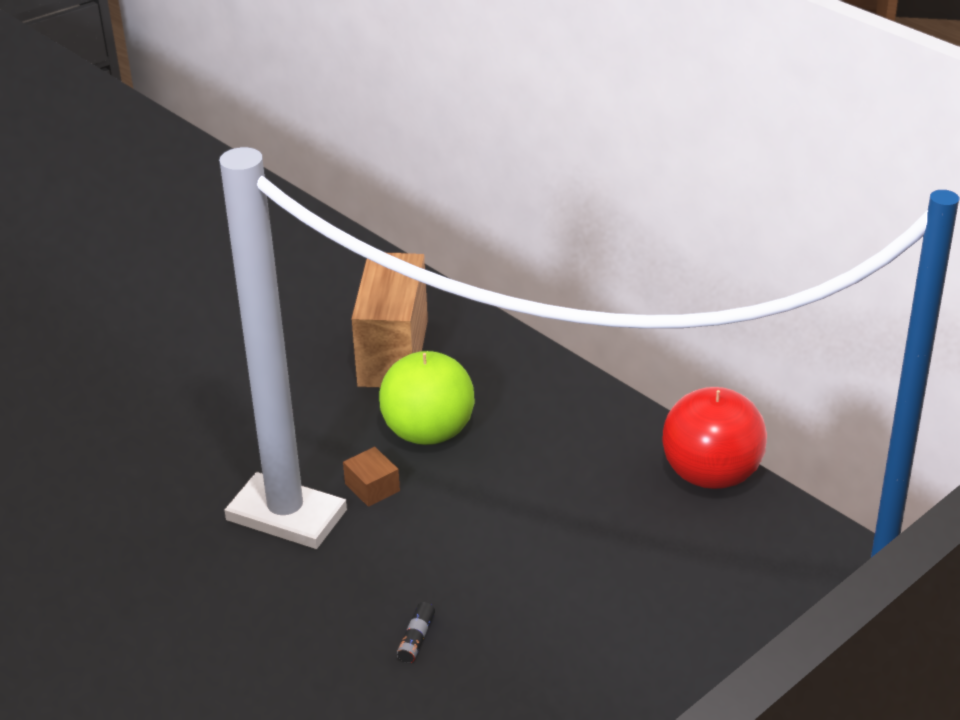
### What's the depth to the block located at (387, 319)? No need to be exact.
1.5m

### Compute the depth of the battery located at (415, 632) in camera coordinates. No need to be exact.
1.3m

### Need depth of point (505, 474) from the camera. No need to be exact.
1.4m

### Out of point (435, 130) and point (160, 287), which is closer in?
Point (160, 287)

### Verify: point (375, 632) has smaller depth from the camera than point (467, 161). Write 1 for yes and 0 for no.
1

### Point (344, 224) or point (720, 429), farther from camera?
Point (344, 224)

### How far is the block located at (387, 319) to the battery located at (415, 632)? No need to be exact.
0.3m

